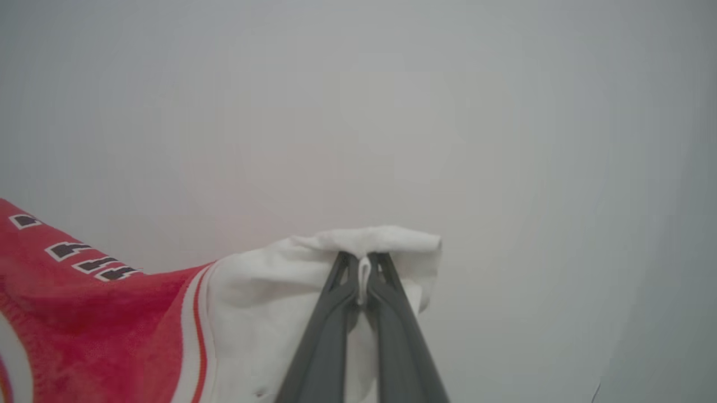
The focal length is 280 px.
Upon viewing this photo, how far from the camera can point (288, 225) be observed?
344 mm

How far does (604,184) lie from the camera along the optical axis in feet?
1.089

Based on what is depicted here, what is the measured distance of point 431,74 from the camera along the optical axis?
0.336 m

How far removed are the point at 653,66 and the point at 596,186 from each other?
0.525 feet

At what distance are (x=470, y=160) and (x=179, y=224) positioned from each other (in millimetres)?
370

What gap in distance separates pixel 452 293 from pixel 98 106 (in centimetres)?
51.2

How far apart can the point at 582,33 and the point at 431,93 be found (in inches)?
7.57

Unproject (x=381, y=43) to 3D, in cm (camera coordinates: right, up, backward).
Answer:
(2.9, 18.8, -33.1)

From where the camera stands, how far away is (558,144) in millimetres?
331

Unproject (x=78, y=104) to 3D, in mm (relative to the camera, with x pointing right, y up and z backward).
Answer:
(-369, 127, -353)

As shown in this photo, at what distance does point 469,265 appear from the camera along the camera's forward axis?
1.094 feet

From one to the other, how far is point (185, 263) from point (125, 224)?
9.4 centimetres

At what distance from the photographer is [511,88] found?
332 millimetres

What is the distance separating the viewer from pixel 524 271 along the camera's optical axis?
330 mm

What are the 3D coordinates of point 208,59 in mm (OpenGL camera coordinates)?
(-186, 177, -344)

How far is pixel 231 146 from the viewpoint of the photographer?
1.132 ft

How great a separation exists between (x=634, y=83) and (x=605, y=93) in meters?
0.037

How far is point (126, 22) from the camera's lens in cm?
34.8
